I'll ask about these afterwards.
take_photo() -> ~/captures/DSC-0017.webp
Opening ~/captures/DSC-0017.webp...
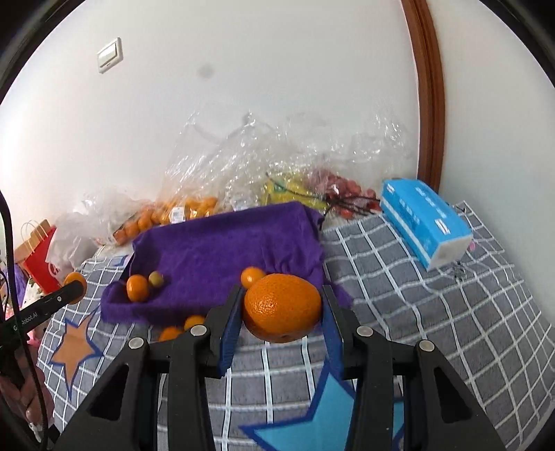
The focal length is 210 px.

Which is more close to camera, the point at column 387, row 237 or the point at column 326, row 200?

the point at column 387, row 237

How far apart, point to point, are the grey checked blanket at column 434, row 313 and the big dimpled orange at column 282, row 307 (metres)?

0.195 m

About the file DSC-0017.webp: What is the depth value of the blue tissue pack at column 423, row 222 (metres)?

0.240 m

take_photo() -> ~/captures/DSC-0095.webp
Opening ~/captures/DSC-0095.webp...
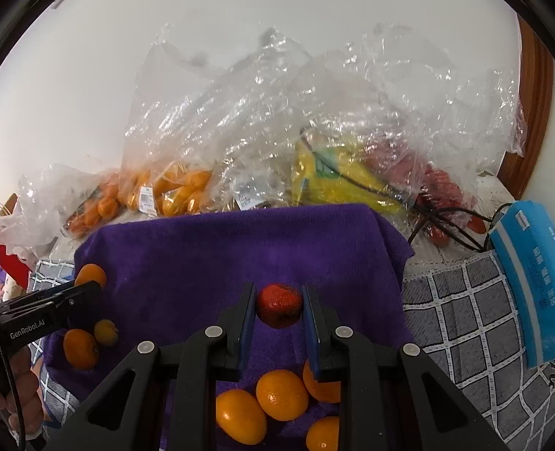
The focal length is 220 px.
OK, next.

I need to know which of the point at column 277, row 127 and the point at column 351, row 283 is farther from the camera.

the point at column 277, row 127

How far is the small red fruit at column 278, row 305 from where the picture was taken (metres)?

0.101 m

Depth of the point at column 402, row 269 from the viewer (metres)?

0.151 m

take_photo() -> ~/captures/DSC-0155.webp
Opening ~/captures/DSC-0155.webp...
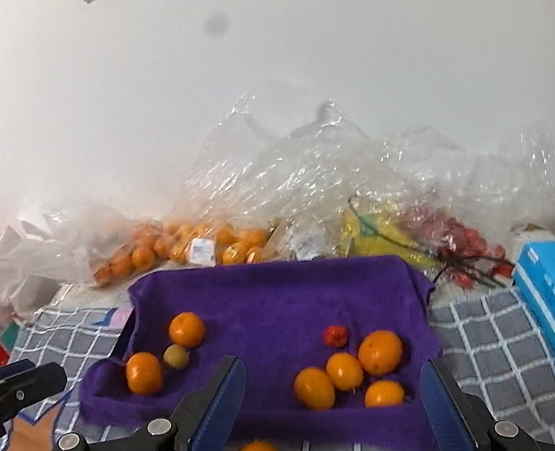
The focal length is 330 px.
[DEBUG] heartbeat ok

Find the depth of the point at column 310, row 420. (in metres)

0.218 m

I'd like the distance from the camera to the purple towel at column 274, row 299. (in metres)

0.392 m

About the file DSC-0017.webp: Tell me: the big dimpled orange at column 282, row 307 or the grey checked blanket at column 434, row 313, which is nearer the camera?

the big dimpled orange

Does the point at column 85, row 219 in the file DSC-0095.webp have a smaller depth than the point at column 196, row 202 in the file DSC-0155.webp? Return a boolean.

true

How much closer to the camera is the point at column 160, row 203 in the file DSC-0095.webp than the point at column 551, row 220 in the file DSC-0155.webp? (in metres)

0.204 m

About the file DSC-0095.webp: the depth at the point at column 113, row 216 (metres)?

0.311 m

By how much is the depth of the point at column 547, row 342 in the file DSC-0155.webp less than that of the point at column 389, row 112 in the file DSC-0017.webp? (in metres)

0.182 m

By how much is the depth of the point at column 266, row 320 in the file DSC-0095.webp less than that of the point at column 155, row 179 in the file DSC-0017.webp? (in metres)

0.383 m

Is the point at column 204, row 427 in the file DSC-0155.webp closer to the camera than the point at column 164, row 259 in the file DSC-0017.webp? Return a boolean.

true

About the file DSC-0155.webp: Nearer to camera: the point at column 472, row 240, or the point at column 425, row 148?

the point at column 425, row 148

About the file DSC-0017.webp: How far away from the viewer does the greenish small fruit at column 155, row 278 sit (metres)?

0.293 m

